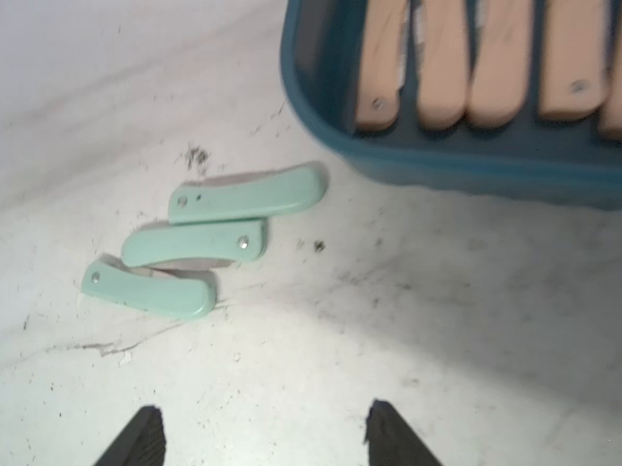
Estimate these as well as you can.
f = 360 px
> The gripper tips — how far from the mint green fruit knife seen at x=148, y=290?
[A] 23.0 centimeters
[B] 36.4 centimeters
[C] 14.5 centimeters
[C] 14.5 centimeters
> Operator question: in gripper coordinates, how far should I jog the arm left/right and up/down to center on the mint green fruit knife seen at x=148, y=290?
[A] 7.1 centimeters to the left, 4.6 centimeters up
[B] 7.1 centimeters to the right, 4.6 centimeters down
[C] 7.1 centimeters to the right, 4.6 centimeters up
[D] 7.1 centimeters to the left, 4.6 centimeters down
[D] 7.1 centimeters to the left, 4.6 centimeters down
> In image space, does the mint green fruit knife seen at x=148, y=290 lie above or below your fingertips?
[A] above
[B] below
[A] above
